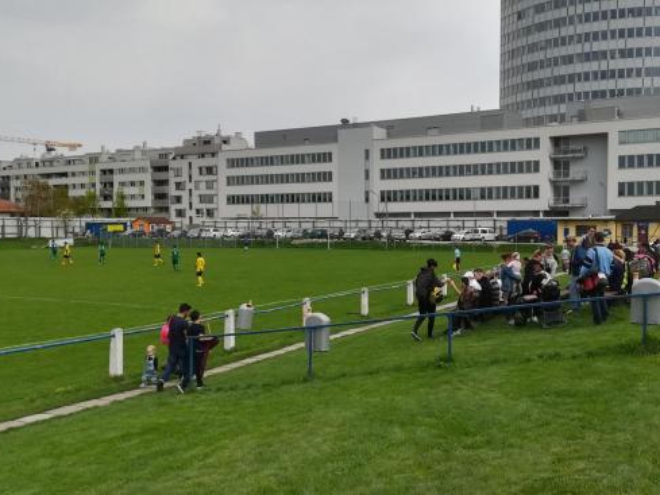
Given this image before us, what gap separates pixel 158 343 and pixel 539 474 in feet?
45.6

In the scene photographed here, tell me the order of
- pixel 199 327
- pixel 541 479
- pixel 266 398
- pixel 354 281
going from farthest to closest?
pixel 354 281 → pixel 199 327 → pixel 266 398 → pixel 541 479

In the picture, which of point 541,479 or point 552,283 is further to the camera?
point 552,283

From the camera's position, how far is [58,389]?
1404 cm

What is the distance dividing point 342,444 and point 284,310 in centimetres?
1635

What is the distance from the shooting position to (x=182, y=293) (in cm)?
3071

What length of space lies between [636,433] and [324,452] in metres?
3.30

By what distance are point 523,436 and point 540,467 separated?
0.95 meters

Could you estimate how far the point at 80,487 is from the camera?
7.88m

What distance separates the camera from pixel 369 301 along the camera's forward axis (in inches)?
1067

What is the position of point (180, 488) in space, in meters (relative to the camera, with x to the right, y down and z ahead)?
(-1.51, 2.44, 7.41)

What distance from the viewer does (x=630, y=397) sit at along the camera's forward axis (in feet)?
28.8

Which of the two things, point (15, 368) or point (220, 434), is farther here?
point (15, 368)

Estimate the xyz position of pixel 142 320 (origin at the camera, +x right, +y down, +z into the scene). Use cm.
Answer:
(-586, 228, 2292)

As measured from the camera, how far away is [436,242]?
7340 cm

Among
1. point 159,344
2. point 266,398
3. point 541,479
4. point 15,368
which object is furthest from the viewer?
point 159,344

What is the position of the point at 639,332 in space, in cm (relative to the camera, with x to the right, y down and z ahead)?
(513, 141, 1205)

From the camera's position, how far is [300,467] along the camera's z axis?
25.0 feet

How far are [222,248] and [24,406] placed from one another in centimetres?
6118

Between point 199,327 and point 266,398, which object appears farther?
point 199,327

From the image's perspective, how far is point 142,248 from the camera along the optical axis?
252 feet

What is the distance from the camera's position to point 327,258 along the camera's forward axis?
2142 inches

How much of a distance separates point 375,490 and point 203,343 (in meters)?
6.96
